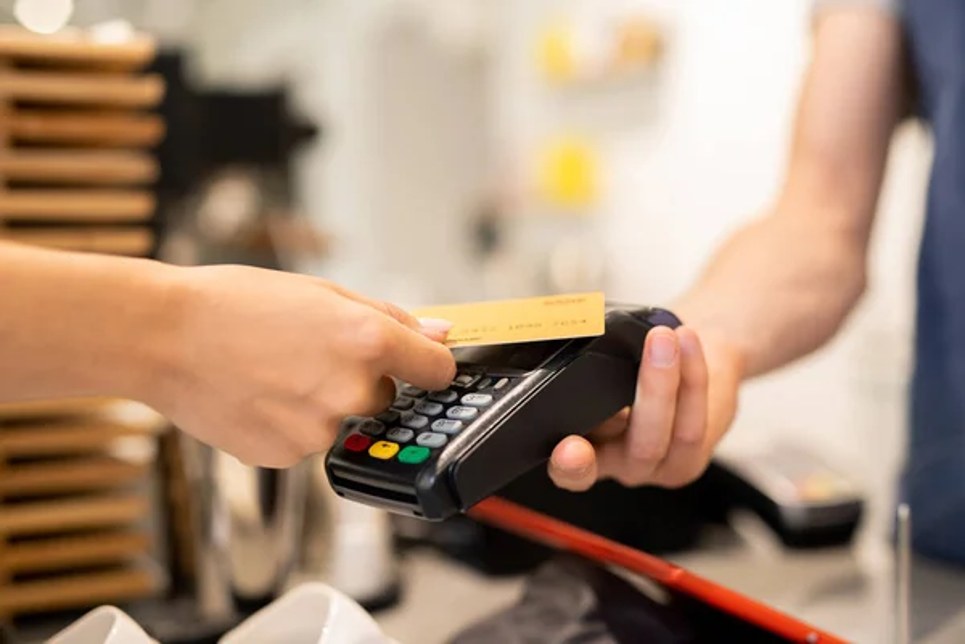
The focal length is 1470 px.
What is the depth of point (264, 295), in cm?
51.6
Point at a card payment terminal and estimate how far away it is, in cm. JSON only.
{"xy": [489, 417], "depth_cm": 53.9}
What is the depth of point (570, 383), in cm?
56.3
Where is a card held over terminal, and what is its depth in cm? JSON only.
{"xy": [521, 319], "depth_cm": 56.6}
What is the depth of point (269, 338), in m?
0.51
